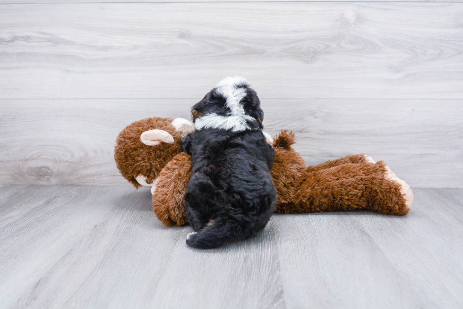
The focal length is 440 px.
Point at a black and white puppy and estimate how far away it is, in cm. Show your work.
Pixel: (227, 167)
Endpoints: (222, 245), (232, 78)
Size in the image = sqrt((232 - 222)^2 + (245 - 78)^2) = 167 px
Real size ≈ 25.9 cm
Distance from the camera = focal length * real size / size in the image = 440 * 25.9 / 167 = 68.2 cm
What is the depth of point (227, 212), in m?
0.635
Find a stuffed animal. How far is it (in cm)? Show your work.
Pixel: (287, 171)
Endpoints: (114, 154), (412, 195)
Size in the image = sqrt((412 - 114)^2 + (195 - 154)^2) = 301 px
Real size ≈ 52.2 cm
Distance from the camera = focal length * real size / size in the image = 440 * 52.2 / 301 = 76.3 cm
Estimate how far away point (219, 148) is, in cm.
69.6
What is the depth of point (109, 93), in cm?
89.4
